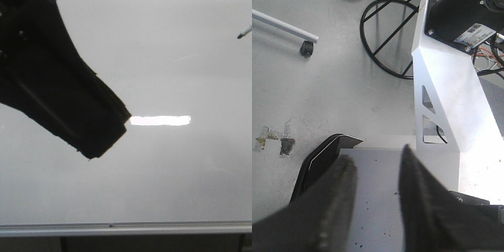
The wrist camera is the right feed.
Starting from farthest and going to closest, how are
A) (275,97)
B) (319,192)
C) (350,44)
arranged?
(350,44)
(275,97)
(319,192)

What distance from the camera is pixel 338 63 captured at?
1184mm

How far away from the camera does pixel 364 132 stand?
115.1 centimetres

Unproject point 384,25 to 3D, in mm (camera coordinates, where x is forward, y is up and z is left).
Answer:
(1369, 542, -38)

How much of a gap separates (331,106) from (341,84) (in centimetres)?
11.9

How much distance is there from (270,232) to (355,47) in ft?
4.122

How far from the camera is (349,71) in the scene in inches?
47.26

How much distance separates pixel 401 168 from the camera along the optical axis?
118mm

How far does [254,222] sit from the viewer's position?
89.0 centimetres

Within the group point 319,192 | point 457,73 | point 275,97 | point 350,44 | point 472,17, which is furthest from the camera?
point 350,44

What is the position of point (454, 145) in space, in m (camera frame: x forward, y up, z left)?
(0.482, -0.037, -0.142)

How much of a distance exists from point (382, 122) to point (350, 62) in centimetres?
32.6

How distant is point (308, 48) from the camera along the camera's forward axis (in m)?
1.094

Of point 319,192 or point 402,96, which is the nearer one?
point 319,192

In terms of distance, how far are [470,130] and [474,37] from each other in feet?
0.535

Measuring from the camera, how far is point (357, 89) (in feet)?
3.921

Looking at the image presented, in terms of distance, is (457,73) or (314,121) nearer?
(457,73)

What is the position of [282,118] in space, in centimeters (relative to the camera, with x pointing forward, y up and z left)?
(101.5, 3.0, 37.3)

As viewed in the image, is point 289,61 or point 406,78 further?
point 406,78

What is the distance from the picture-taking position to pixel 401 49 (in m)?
1.373

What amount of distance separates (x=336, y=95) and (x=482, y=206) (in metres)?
0.924

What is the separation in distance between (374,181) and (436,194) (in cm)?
57.4

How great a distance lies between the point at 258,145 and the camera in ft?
3.132
